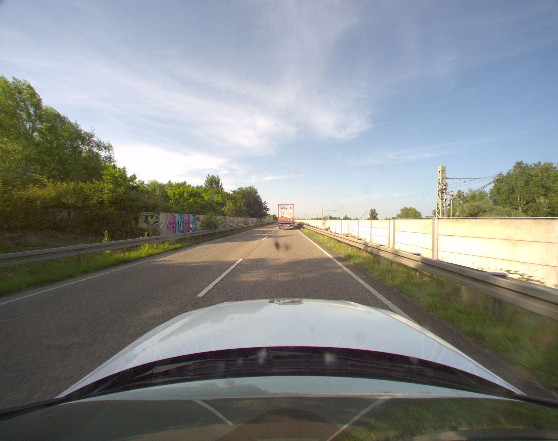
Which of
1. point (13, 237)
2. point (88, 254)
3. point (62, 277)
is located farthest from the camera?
point (13, 237)

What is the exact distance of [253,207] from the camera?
59808 mm

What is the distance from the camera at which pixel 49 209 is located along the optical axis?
10.7 metres

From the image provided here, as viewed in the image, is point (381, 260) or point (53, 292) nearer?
point (53, 292)

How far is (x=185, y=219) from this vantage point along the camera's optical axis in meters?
18.2

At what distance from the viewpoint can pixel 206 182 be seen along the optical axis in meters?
64.3

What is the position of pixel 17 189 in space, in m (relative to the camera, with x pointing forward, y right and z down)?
(10.28, -13.09, -1.46)

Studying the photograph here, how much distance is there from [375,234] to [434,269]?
81.4 feet

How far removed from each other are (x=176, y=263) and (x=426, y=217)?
16.0 m

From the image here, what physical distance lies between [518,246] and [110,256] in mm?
18022

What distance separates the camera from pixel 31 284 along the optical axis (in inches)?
192

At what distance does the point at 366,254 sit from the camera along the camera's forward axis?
8.75 meters

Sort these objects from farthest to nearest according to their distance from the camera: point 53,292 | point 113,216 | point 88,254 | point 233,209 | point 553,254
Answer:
point 233,209
point 113,216
point 553,254
point 88,254
point 53,292

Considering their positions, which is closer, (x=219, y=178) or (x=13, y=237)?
(x=13, y=237)

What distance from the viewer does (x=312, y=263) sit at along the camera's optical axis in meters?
7.40

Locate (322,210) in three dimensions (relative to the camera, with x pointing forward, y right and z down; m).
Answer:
(67.61, 12.77, -2.82)

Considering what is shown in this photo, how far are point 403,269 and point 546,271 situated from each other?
29.9ft

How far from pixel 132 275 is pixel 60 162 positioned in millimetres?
16281

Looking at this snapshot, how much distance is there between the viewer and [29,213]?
10.3 m

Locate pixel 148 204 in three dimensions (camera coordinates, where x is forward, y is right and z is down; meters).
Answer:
(14.40, -9.27, -0.99)

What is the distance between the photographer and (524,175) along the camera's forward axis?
46.9 metres

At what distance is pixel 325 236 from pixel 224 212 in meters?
18.6

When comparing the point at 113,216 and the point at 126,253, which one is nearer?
the point at 126,253
